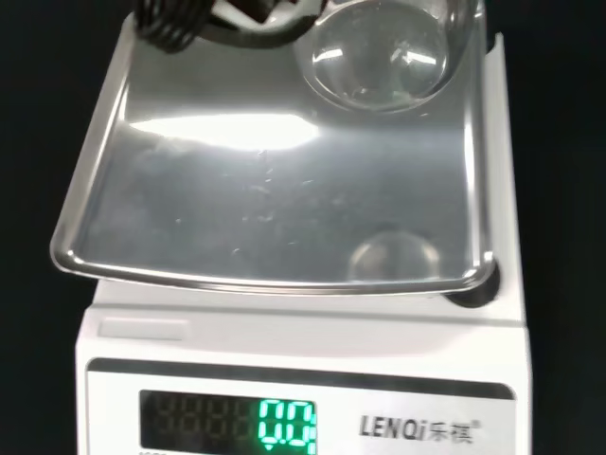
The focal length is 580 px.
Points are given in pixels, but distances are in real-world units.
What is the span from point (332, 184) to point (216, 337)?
0.08 meters

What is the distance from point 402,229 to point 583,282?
0.380ft

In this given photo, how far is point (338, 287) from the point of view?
22.8 cm

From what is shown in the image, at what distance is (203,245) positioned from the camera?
251 mm

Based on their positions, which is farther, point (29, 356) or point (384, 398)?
point (29, 356)

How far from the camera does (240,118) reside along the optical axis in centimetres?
27.9

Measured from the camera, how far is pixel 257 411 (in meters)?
0.24

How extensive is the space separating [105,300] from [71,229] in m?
0.04

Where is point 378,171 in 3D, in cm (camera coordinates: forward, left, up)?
(25.0, -3.1, 2.5)

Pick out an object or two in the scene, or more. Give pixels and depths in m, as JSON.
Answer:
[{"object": "pan", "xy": [276, 189], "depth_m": 0.257}]

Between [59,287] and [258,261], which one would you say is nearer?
[258,261]

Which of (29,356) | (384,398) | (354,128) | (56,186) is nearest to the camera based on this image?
(384,398)

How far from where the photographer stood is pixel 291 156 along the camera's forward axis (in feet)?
0.86

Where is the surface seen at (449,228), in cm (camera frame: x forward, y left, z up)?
(23.0, -5.7, 0.0)

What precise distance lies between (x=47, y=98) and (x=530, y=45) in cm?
31.5

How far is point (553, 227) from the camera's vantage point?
305 millimetres

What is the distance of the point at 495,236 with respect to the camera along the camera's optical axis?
0.24 metres

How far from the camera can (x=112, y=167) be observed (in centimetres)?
27.9
